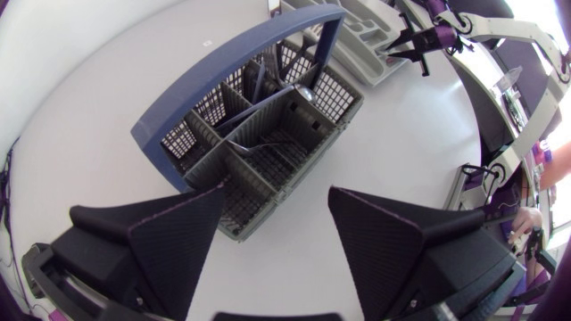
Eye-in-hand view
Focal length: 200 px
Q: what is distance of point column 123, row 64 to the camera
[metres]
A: Roughly 0.349 metres from the viewpoint.
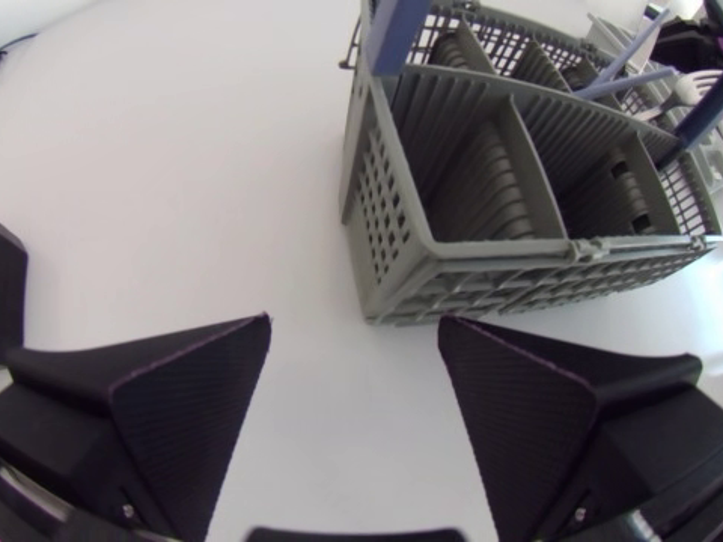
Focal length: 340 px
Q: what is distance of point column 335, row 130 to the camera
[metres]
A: Roughly 0.238 metres from the viewpoint.
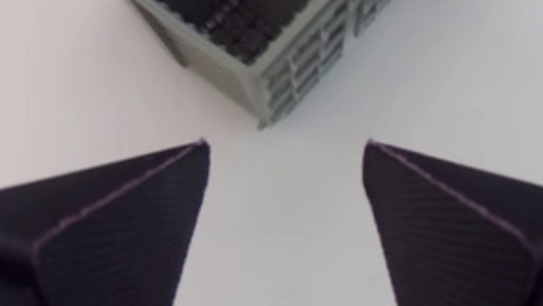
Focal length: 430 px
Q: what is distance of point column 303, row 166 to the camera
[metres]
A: Roughly 0.251 metres from the viewpoint.
